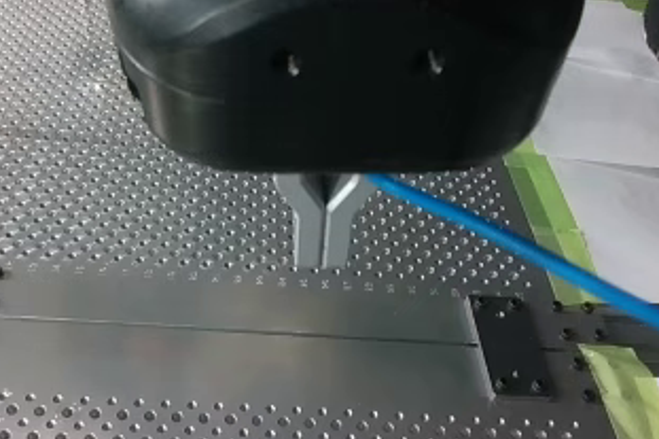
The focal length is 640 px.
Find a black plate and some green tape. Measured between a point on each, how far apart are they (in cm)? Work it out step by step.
Black plate: at (509, 340), depth ≈ 55.4 cm
Green tape: at (547, 208), depth ≈ 68.0 cm
Difference in the image plane ≈ 14.3 cm
Depth difference = 68.0 - 55.4 = 12.6 cm
Straight-line distance = sqrt(difference in the image plane^2 + depth difference^2) = sqrt(14.3^2 + 12.6^2) = 19.1 cm
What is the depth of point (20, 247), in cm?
58.3
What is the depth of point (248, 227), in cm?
62.2
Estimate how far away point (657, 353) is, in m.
0.568
